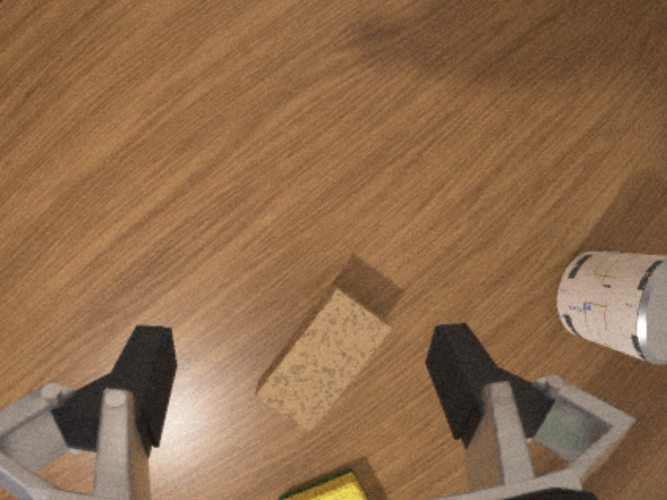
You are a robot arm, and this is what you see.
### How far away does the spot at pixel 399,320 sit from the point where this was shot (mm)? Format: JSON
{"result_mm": 332}

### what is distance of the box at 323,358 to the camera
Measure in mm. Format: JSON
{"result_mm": 293}

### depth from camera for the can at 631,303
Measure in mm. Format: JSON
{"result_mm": 247}

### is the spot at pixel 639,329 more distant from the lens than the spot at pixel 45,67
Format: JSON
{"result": false}

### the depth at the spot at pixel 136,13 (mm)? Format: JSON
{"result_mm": 300}

